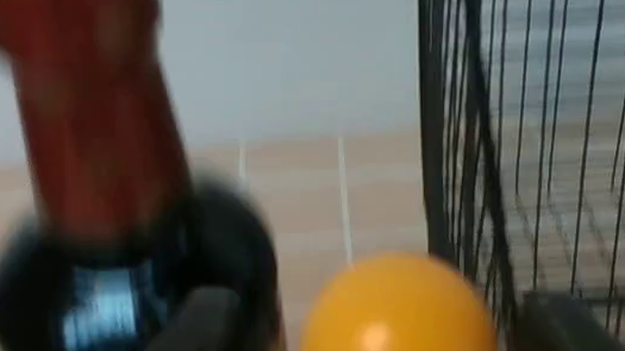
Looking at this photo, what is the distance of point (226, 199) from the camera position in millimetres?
222

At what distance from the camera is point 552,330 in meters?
0.105

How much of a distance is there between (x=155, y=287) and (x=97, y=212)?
20 mm

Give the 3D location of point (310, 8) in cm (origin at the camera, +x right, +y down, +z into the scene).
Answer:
(-0.1, -7.7, 49.4)

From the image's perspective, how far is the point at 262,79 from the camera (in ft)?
1.695

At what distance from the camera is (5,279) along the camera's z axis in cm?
21.7

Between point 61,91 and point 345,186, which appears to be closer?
point 61,91

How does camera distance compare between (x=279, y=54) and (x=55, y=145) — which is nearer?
(x=55, y=145)

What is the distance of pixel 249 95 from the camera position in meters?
0.524

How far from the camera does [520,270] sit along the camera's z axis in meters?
0.451

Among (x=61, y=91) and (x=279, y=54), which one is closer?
(x=61, y=91)

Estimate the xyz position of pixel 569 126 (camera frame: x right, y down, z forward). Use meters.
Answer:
(0.127, -0.024, 0.524)

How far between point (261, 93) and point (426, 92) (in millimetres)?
127

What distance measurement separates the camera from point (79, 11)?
0.575 feet

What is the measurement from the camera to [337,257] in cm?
46.6

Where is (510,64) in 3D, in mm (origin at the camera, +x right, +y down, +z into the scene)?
(95, -53, 512)

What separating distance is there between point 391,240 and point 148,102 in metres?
0.287

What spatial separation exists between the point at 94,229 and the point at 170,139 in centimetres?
2.2

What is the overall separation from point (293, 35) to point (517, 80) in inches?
4.40

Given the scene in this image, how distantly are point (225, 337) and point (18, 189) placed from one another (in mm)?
423

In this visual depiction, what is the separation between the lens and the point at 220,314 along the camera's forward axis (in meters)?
0.109
